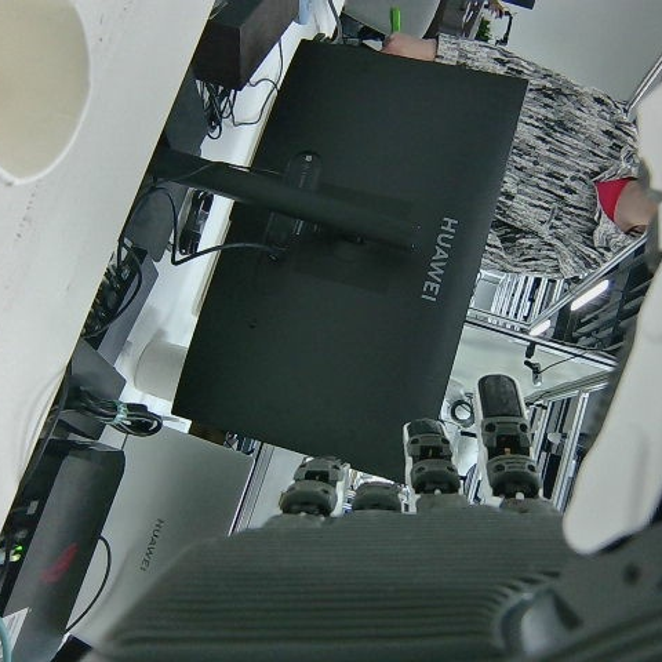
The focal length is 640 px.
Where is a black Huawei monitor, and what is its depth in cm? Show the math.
Position in the image: (324, 345)
Endpoints: (293, 449), (409, 61)
Size in the image = sqrt((409 - 293)^2 + (449 - 61)^2) = 405 px
Real size: about 52.0 cm
Distance = focal length * real size / size in the image = 640 * 52.0 / 405 = 82.2 cm
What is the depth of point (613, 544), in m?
0.09
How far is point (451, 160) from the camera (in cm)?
79.6
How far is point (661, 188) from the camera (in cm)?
11.9
